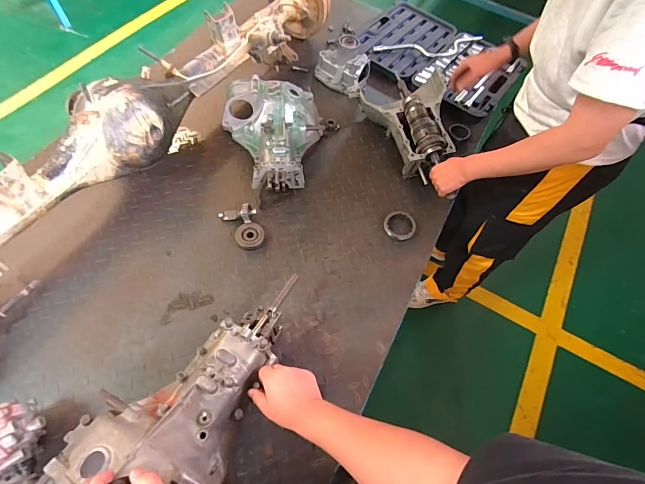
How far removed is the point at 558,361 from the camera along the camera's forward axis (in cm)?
166.0

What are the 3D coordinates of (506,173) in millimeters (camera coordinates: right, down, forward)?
(426, -158, 839)

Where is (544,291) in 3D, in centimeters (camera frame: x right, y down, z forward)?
(114.1, 25.4, 185.5)

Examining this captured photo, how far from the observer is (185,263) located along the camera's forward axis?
90.2 cm

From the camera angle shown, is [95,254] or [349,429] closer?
[349,429]

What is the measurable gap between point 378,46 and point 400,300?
0.997m

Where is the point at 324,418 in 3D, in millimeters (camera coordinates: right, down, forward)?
(4, 247, 503)

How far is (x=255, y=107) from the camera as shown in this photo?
1.024 m

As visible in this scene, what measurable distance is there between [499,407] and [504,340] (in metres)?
0.294

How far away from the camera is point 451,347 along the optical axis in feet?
5.303

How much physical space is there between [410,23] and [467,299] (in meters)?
1.219

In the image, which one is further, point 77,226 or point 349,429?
point 77,226

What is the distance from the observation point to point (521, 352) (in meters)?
1.641

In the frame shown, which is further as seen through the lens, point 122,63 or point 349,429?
point 122,63

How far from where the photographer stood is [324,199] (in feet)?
3.367

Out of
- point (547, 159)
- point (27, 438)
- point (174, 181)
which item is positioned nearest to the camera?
point (27, 438)

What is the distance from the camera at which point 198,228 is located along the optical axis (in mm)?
949

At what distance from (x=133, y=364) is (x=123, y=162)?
1.565 feet

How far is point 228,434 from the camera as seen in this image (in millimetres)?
599

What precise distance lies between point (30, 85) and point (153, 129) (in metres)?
1.966

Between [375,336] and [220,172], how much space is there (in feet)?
2.055

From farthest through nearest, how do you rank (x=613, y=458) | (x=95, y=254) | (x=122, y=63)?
(x=122, y=63) > (x=613, y=458) > (x=95, y=254)

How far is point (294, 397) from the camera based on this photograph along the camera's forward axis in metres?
0.565
